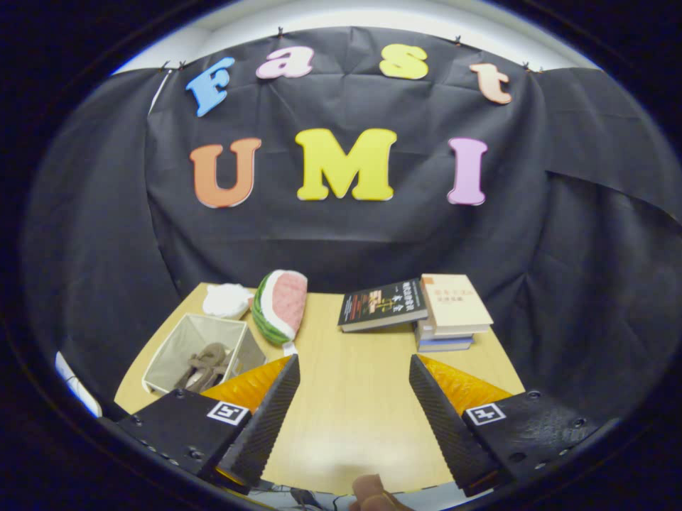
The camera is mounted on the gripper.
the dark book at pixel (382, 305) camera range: 64.1 centimetres.
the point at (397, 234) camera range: 85.3 centimetres.
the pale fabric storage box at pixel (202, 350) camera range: 46.9 centimetres.
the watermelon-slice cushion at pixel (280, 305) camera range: 60.6 centimetres.
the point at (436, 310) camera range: 52.6 centimetres.
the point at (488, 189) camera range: 72.9 centimetres.
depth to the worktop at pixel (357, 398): 42.4 centimetres.
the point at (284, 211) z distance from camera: 85.0 centimetres.
